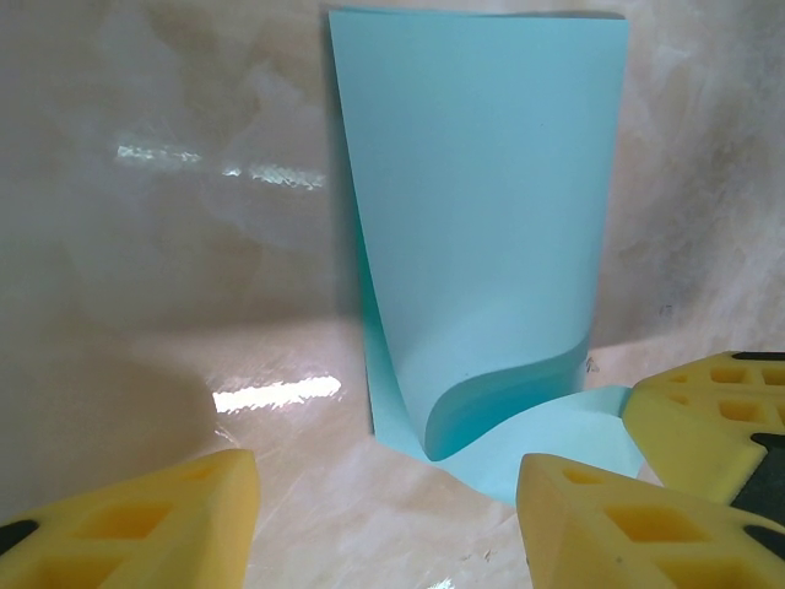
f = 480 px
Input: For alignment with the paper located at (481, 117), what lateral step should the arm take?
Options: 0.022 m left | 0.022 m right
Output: 0.022 m right
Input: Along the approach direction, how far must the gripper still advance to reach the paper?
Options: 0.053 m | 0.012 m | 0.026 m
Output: 0.053 m
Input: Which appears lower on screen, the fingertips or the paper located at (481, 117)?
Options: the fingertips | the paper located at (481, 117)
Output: the fingertips
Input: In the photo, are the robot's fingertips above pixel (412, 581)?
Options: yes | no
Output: yes
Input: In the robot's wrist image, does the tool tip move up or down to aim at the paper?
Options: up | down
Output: up
